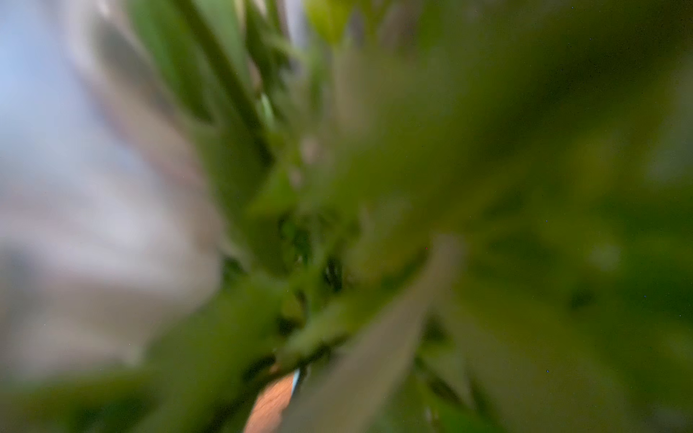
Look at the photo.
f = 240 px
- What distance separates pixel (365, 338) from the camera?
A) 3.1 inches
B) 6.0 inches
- A
